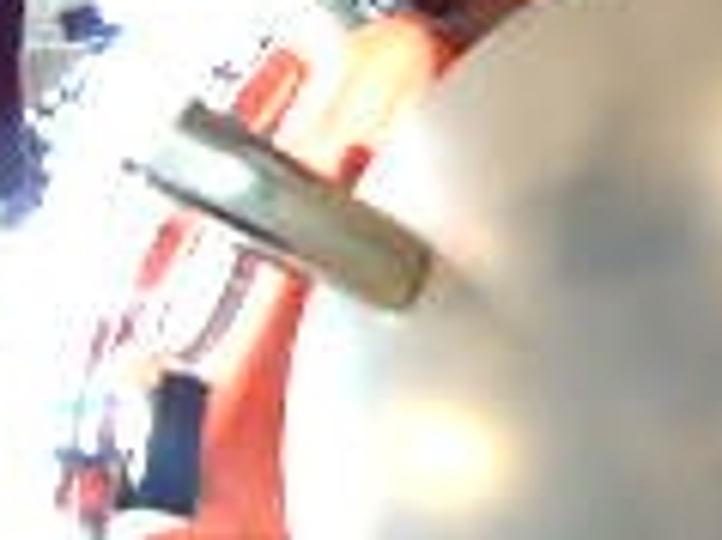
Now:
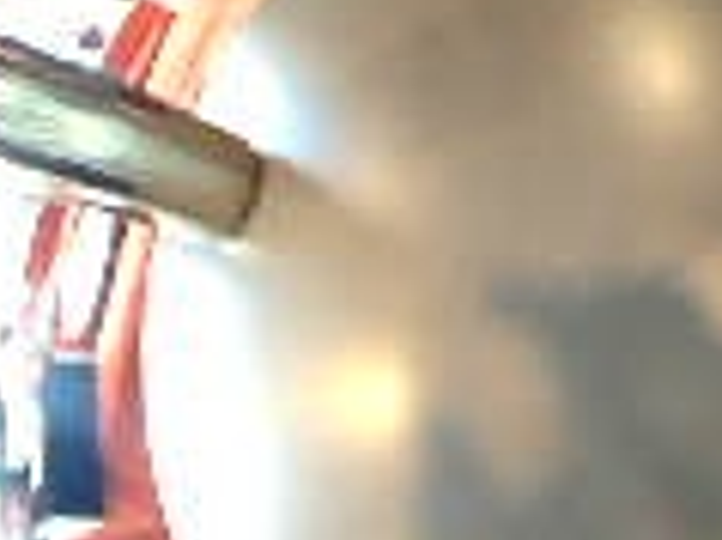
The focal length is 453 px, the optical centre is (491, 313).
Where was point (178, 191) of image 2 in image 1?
[358, 270]
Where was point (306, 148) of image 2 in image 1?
[458, 245]
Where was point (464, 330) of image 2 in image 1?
[582, 423]
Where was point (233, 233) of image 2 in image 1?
[390, 309]
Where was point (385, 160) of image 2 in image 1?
[528, 272]
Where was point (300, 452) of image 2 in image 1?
[426, 498]
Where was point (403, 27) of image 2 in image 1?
[549, 155]
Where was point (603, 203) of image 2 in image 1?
[704, 339]
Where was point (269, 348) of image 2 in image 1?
[409, 408]
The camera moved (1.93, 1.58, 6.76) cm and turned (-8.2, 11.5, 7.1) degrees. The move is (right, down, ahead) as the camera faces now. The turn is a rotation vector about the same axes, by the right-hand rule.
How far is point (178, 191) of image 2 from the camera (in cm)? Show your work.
In image 1: (358, 270)
Lens distortion: too large to triangulate
Depth by eye ≈ 29.9 cm
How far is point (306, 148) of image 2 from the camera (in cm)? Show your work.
In image 1: (458, 245)
Lens distortion: too large to triangulate
Depth by eye ≈ 33.2 cm
